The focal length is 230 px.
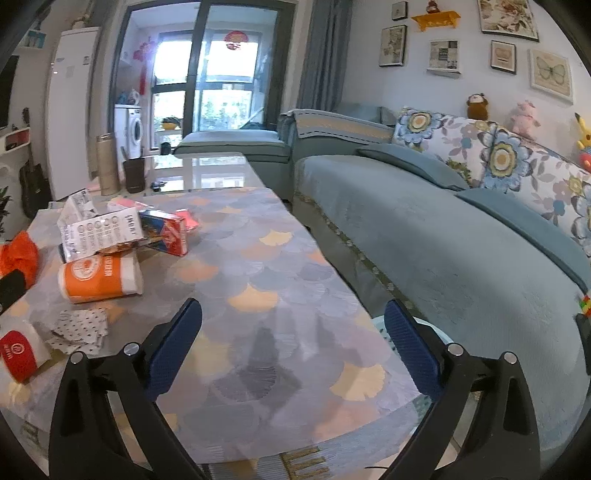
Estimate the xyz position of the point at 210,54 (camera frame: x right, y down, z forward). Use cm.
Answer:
(-132.0, -285.6, 246.1)

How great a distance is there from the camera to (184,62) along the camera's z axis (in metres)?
2.50

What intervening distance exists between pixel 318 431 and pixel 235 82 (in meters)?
3.96

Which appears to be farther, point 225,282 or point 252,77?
point 252,77

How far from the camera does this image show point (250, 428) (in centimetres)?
12.9

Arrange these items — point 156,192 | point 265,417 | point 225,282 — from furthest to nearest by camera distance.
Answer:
point 156,192
point 225,282
point 265,417

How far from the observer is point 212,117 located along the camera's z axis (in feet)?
10.17

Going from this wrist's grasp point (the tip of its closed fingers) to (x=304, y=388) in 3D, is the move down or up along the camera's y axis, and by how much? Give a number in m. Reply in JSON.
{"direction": "down", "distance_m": 0.094}

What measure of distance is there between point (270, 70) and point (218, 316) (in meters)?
2.66

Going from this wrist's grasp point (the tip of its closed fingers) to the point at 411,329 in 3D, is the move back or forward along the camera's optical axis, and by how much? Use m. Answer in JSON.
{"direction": "back", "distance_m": 0.048}

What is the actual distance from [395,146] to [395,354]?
1147 mm

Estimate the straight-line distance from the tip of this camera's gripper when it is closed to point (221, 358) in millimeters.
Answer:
117

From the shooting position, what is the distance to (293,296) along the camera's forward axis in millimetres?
273

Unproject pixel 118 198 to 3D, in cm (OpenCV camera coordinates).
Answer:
(-36.4, -8.5, 35.6)

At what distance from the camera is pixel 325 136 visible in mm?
1154

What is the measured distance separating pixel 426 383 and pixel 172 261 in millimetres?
329

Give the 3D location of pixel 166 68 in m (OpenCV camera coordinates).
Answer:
(-2.120, -2.784, 2.456)

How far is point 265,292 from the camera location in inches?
10.69

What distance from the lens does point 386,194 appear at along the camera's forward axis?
2.178 ft

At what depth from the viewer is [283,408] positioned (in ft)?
0.49

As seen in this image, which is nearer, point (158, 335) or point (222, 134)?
point (158, 335)

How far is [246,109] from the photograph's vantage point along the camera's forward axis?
3.20m

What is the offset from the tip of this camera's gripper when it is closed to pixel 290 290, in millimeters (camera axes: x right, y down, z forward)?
(-8, 27, 153)

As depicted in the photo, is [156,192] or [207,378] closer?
[207,378]

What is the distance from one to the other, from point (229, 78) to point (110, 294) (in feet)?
12.48

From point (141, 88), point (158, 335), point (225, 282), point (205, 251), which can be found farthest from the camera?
point (141, 88)

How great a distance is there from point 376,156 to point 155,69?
3810 mm
